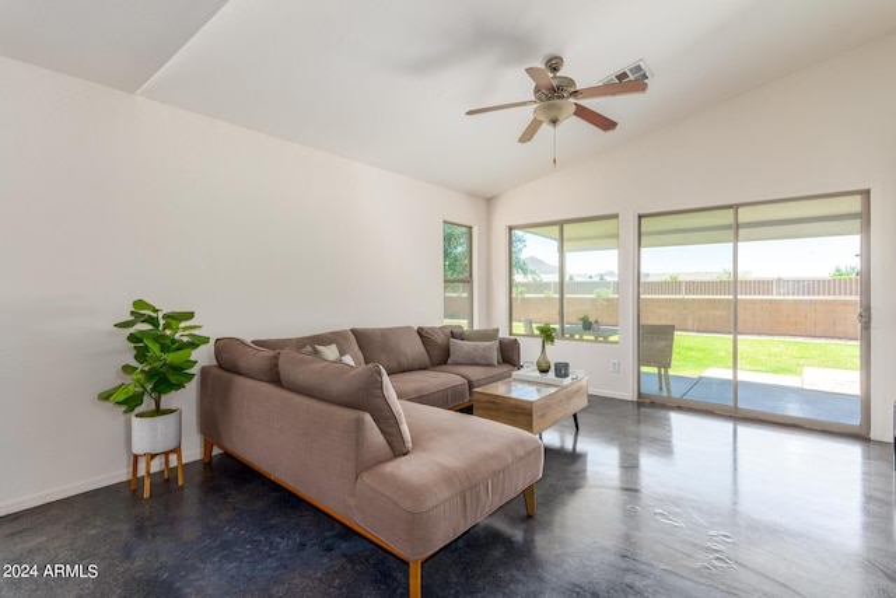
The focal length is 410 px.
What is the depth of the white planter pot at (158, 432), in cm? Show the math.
Endpoints: (130, 432), (181, 432)
Actual span ≈ 30.8 cm
Span in the image = 181 - 130 = 51 px
Depth = focal length * actual span / span in the image = 410 * 30.8 / 51 = 247.6 cm
